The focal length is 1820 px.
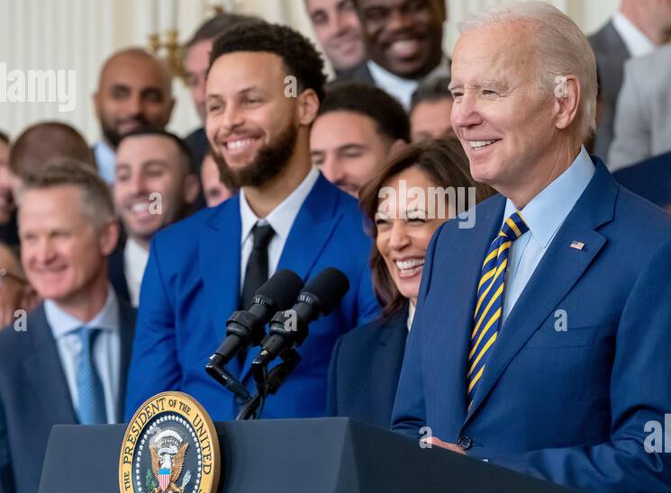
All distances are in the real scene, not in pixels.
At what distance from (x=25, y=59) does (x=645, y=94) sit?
342 centimetres

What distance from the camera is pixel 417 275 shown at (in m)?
3.86

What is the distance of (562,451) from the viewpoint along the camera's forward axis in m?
2.63

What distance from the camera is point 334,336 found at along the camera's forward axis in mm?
4048

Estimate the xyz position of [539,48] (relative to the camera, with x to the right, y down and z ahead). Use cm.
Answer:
(32, -31, 284)

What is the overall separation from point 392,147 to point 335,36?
1.39 meters

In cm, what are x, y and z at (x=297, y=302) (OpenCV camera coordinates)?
(-6, 9, 279)

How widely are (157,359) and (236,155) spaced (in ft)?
1.61

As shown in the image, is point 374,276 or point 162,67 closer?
point 374,276

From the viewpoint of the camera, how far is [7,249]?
18.0ft

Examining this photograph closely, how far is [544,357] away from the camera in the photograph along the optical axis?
2.73 metres

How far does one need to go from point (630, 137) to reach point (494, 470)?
336cm

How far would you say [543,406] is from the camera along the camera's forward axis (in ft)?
8.97

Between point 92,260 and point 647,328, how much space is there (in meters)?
2.67

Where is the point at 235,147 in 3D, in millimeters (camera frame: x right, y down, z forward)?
(-223, -221, 4091)

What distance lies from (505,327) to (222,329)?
4.22 ft

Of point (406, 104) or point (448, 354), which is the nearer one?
point (448, 354)

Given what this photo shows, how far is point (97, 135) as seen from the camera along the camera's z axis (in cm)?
765

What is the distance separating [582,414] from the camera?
8.98 feet

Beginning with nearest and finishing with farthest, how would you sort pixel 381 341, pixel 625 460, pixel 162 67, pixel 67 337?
pixel 625 460 < pixel 381 341 < pixel 67 337 < pixel 162 67

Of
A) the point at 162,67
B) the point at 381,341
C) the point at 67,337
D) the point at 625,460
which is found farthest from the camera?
the point at 162,67

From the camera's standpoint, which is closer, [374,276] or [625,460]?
[625,460]

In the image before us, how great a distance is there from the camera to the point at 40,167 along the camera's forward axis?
228 inches
